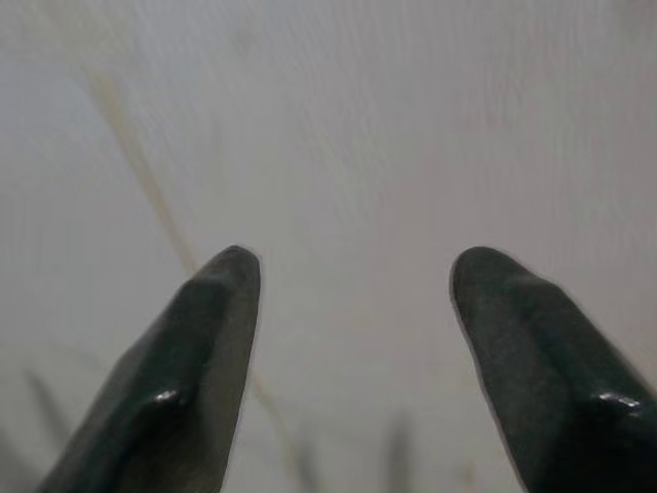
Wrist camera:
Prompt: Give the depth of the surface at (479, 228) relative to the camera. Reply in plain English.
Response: The surface at (479, 228) has a depth from the camera of 17.4 centimeters.

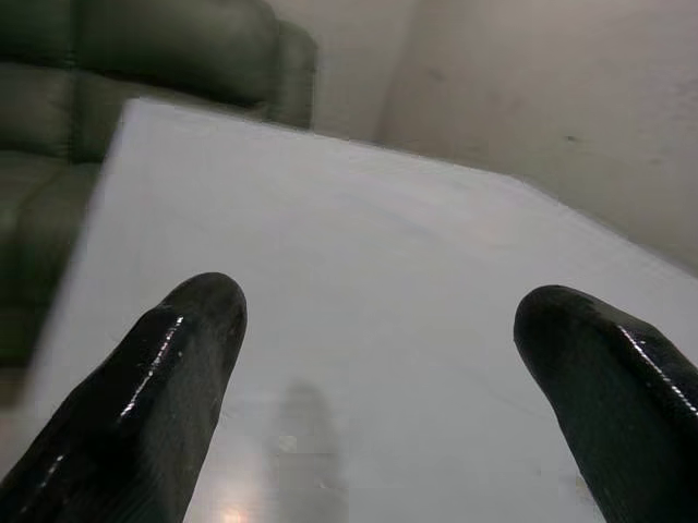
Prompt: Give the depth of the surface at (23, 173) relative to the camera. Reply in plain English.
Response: The surface at (23, 173) has a depth from the camera of 99.5 centimeters.

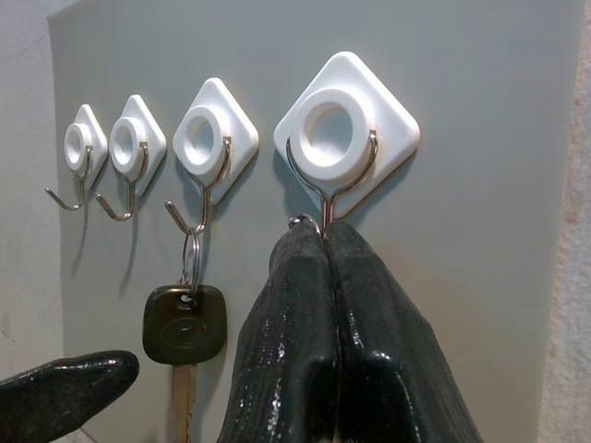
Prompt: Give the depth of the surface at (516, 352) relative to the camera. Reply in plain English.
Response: The surface at (516, 352) has a depth from the camera of 9.8 centimeters.

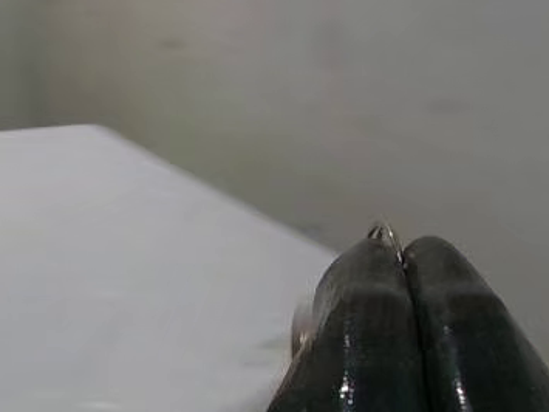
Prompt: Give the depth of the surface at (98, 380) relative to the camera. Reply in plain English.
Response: The surface at (98, 380) has a depth from the camera of 34.7 centimeters.

